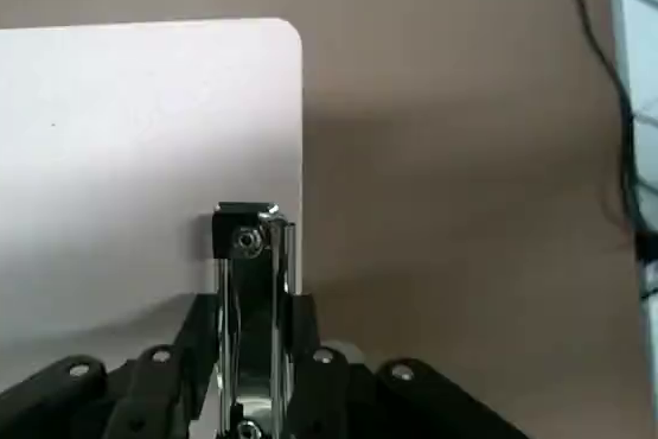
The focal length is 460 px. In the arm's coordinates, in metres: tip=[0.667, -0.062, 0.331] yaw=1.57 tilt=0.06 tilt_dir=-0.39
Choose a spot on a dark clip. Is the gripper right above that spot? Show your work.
Dark clip: pixel (250, 234)
Going straight down, the gripper lands at: (256, 319)
Error right in the image ~ -0.001 m
Error up in the image ~ 0.030 m
Image right, in the arm's axes = (cos(yaw), sin(yaw)) = (cos(1.57), sin(1.57)) = (0.001, 1.000)
Image up, in the arm's axes = (-sin(yaw), cos(yaw)) = (-1.000, 0.001)
Move = error right * image right + error up * image up = -0.001 * (0.001, 1.000) + 0.030 * (-1.000, 0.001) = (-0.030, -0.001) m
New position = tip + move = (0.667, -0.062) + (-0.030, -0.001) = (0.637, -0.063) m
Distance to move = sqrt((-0.030)**2 + (-0.001)**2) = 0.030 m
Lined up (within 0.02 m)? 0.030 >= 0.02, so no
